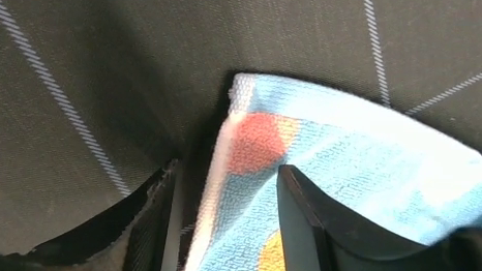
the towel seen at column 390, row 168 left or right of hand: right
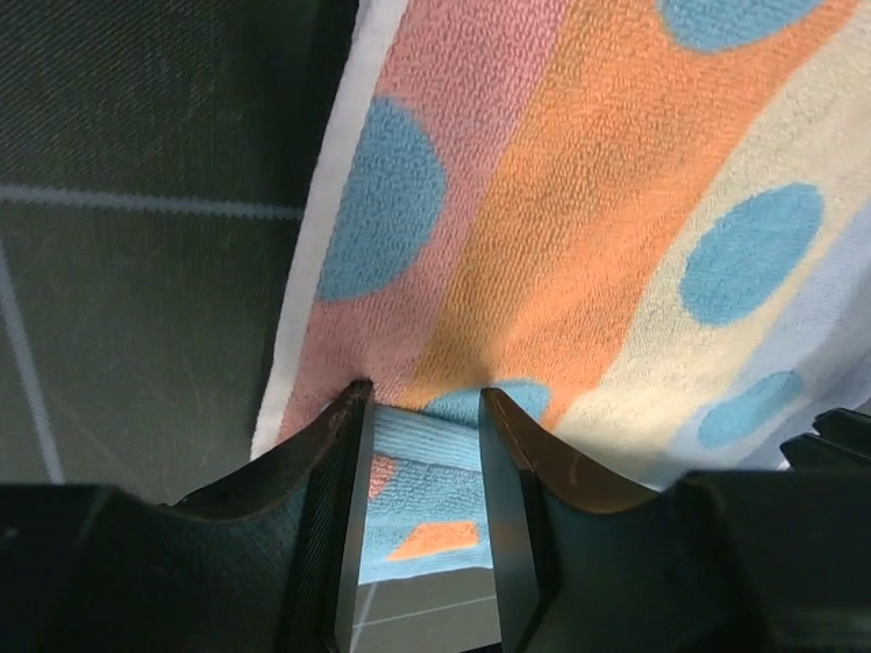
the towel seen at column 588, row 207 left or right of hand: right
